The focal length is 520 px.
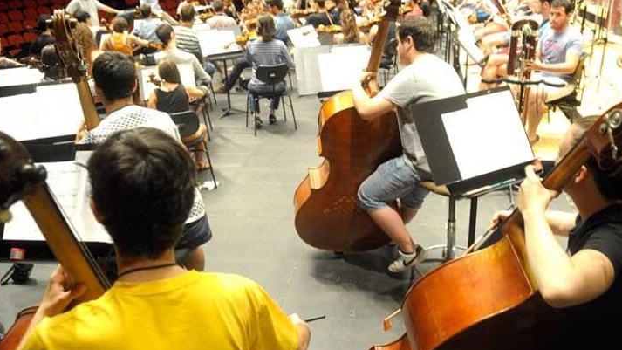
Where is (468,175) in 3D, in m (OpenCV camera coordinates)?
(0.74, 0.00, 2.44)

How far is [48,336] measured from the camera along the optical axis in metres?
1.05

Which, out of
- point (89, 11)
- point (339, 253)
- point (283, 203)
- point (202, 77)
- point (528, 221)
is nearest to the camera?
point (528, 221)

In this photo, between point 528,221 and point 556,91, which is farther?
point 556,91

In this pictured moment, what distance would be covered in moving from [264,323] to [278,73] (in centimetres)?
486

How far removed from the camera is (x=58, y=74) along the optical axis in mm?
4828

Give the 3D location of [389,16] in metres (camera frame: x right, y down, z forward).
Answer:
(0.44, -0.90, 2.94)

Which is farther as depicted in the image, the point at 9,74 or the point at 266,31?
the point at 266,31

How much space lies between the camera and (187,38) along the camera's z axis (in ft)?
22.3

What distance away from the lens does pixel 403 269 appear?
10.9 feet

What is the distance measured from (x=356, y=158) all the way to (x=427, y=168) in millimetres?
459

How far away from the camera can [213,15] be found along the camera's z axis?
991 cm

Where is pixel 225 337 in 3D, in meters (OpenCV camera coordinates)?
(-0.19, 0.36, 1.17)

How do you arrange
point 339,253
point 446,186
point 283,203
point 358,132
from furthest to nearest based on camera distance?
point 283,203 → point 339,253 → point 358,132 → point 446,186

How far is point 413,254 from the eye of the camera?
321 cm

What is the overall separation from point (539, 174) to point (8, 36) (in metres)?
11.2

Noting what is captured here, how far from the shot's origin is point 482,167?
97.5 inches

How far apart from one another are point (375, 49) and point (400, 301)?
59.9 inches

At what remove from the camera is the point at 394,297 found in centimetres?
326

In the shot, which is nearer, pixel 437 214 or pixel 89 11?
pixel 437 214

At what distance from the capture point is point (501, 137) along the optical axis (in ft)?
8.32

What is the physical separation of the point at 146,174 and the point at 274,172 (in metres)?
4.03

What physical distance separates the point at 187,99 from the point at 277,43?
1.82 m
